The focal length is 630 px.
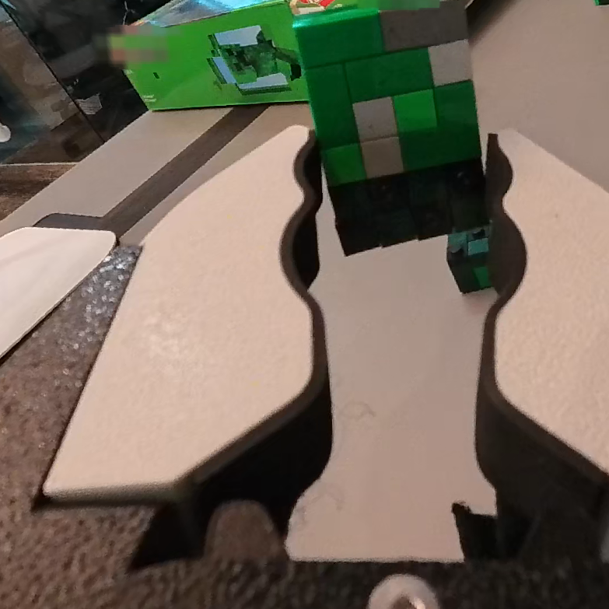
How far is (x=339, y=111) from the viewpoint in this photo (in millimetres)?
115

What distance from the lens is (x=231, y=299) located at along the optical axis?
8.8 cm

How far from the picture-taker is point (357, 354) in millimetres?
236

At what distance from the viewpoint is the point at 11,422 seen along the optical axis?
0.078 meters

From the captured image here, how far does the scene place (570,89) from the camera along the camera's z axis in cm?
28.9

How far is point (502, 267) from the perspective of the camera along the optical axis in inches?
3.91

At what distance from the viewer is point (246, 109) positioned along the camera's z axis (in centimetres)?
49.3
